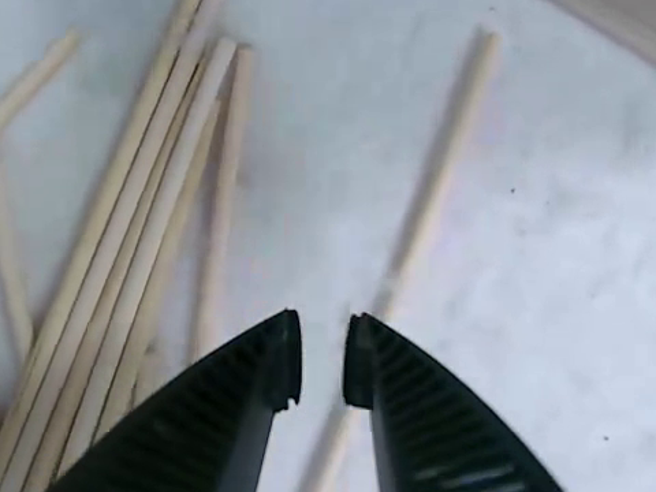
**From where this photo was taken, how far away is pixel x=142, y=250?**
18.3 cm

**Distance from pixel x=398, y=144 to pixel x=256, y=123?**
4.4 cm

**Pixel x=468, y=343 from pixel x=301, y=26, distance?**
10.9 cm

